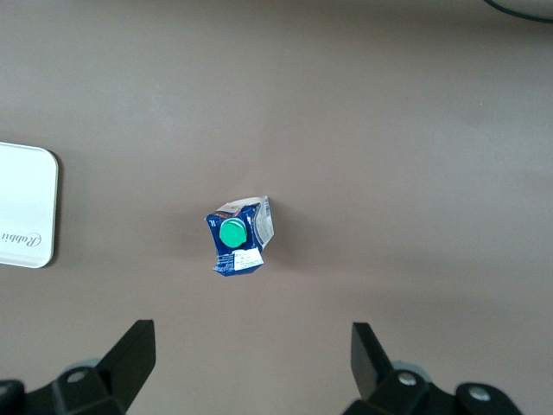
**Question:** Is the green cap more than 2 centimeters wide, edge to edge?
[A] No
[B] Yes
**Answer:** B

